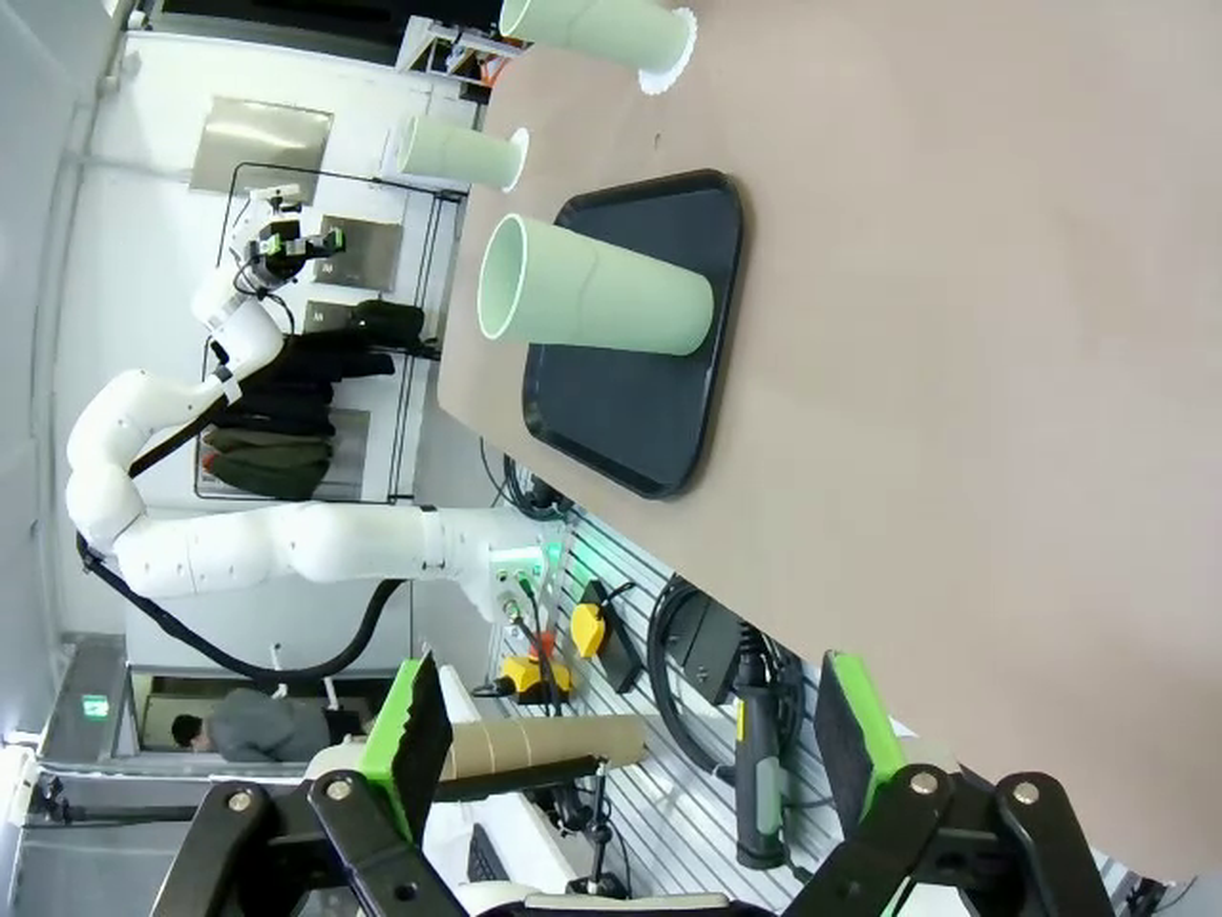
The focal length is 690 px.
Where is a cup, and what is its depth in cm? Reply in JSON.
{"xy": [558, 285], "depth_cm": 43.1}
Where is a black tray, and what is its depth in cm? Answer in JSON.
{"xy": [625, 411], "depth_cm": 61.1}
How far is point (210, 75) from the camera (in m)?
3.104
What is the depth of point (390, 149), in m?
3.805
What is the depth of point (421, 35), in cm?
293.9
